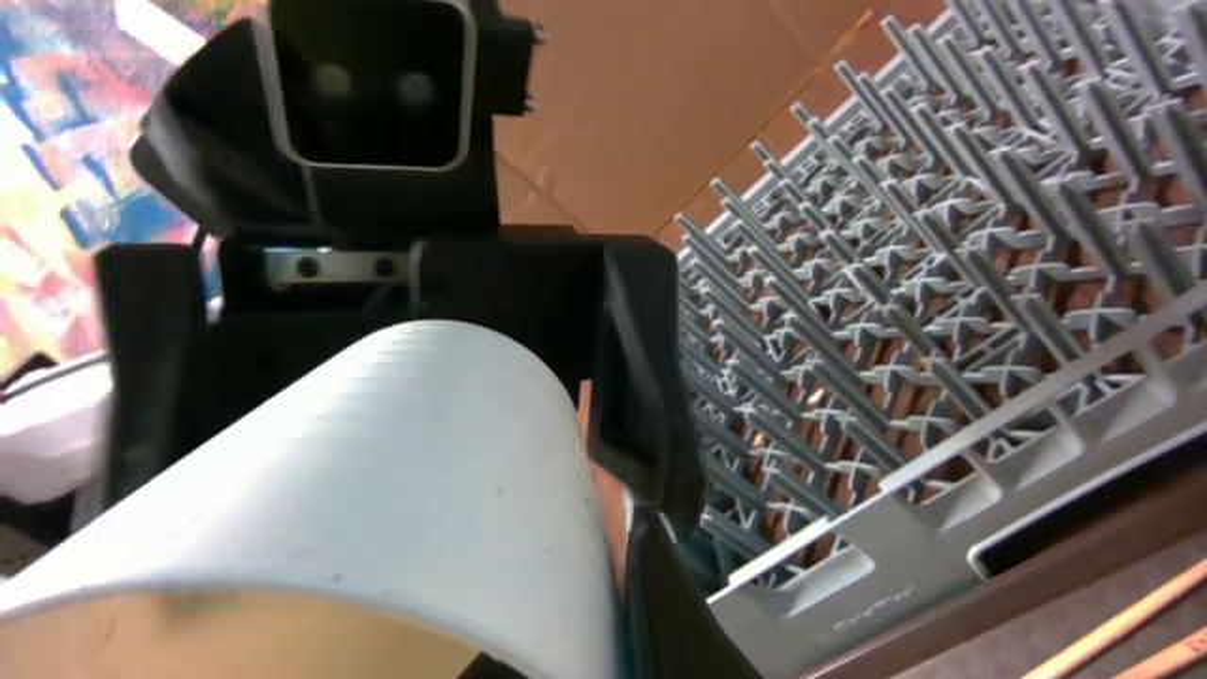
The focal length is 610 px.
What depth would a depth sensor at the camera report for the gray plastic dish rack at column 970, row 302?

roughly 0.403 m

